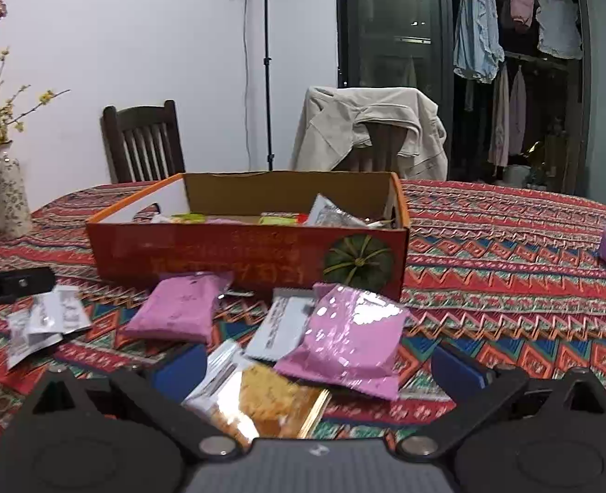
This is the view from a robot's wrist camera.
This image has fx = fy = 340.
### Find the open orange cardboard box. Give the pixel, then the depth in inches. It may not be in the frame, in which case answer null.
column 245, row 258, 11.5 in

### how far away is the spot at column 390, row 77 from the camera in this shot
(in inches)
74.5 in

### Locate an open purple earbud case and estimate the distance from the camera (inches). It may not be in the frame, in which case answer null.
null

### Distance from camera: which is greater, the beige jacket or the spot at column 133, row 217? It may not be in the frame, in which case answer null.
The beige jacket

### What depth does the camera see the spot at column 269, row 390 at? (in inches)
6.9 in

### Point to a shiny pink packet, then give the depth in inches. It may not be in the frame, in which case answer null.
column 347, row 341, 8.3 in

